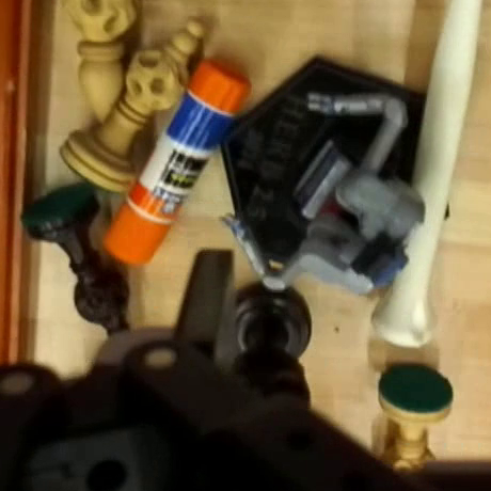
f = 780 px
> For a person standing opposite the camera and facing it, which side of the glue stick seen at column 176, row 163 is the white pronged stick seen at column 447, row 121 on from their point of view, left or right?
left
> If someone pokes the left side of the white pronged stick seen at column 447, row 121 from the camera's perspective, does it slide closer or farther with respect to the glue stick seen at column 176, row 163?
farther
